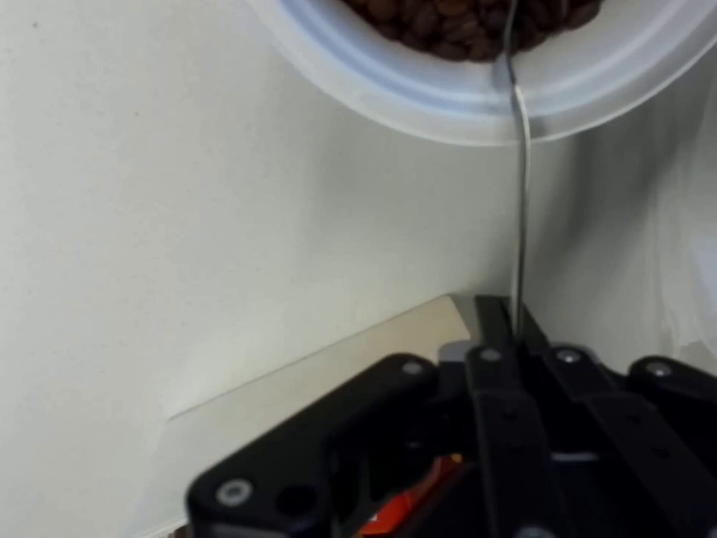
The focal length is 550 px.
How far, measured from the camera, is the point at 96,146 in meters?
0.194

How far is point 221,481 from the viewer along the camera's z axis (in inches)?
3.50

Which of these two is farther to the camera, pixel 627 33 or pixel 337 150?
pixel 337 150

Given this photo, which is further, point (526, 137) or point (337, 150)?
point (337, 150)

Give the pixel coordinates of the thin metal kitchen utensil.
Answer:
(524, 187)

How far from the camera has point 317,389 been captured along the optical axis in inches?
8.22

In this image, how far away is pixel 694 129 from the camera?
0.681 ft

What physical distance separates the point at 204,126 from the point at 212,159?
1.1cm

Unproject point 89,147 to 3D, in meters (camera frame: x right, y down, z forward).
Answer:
(-0.091, -0.041, 0.193)

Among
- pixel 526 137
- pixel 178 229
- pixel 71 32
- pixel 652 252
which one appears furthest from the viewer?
pixel 652 252

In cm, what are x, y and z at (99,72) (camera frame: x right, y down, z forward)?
(-8.4, -6.4, 18.5)

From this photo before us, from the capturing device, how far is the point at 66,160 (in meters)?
0.195

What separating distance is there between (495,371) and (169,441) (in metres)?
0.156

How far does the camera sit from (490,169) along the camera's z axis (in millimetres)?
207

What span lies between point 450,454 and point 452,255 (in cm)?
10.8

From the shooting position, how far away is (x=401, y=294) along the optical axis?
0.738 ft

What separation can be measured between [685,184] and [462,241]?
0.095 metres

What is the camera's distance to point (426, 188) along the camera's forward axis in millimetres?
208
